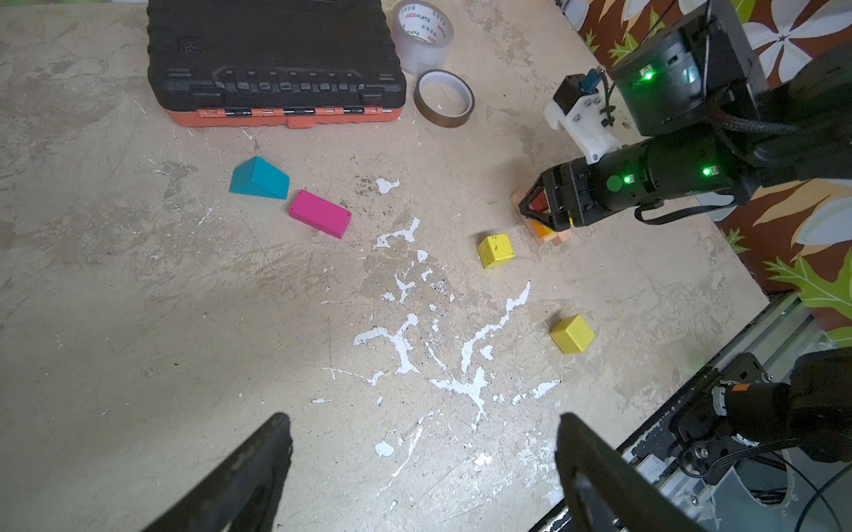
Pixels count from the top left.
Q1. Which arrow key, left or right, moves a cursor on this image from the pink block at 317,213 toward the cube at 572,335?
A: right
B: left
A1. A: right

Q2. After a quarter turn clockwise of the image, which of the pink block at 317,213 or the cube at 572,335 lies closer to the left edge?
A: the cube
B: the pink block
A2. A: the cube

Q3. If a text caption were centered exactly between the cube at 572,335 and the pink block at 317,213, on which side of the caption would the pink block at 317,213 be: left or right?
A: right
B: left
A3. B: left

